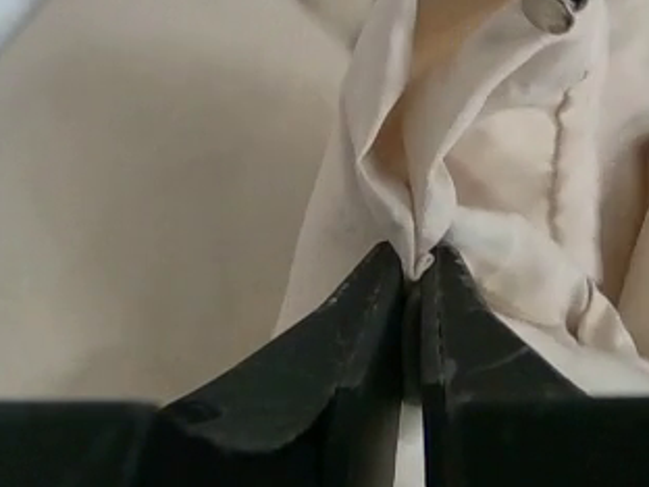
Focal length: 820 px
Q: In this photo, does the point at column 348, row 309 lie less than 7.7 cm from the point the shot was taken from? (yes/no)
A: No
Q: How far away does the point at column 267, row 213 sit from the point where this was shot?
A: 33.2 cm
Q: Compute the depth of the point at column 246, row 75 in camera coordinates.
A: 32.6 cm
